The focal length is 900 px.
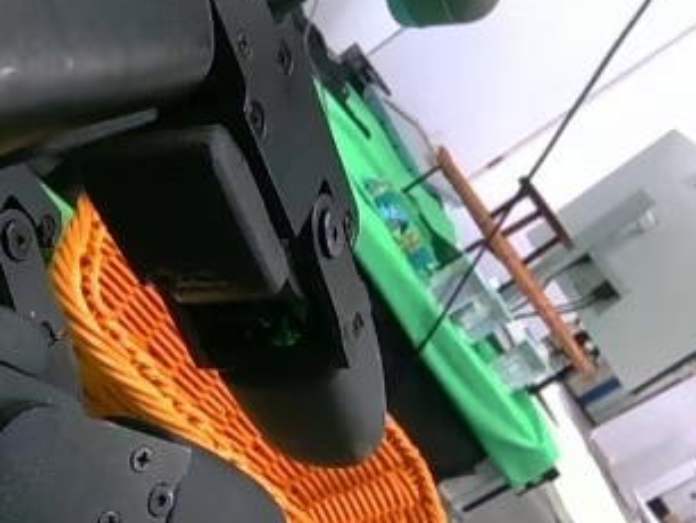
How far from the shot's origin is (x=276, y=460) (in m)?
0.524

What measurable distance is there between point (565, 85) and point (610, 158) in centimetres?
24.2

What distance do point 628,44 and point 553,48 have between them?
7.05 inches

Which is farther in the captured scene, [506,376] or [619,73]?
[619,73]

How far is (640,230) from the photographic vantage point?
1.647 metres

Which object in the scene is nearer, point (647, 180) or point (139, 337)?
point (139, 337)

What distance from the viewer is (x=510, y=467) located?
1.126m

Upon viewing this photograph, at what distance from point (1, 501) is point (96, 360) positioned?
8.63 inches

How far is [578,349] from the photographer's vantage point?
123.7 cm

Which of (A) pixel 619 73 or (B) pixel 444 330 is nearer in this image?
(B) pixel 444 330

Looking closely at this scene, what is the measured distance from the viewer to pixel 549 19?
2.054 m

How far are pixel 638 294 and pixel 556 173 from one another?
0.729 m

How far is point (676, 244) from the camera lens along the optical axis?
1.582 metres

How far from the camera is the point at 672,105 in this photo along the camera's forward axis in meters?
2.236

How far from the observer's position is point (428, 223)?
142.0 centimetres

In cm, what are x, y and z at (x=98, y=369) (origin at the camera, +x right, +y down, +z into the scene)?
(-8.8, 3.8, 30.8)

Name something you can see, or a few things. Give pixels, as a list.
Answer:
- basket (249, 460)

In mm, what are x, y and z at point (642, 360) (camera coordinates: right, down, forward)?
(468, 162, 1491)
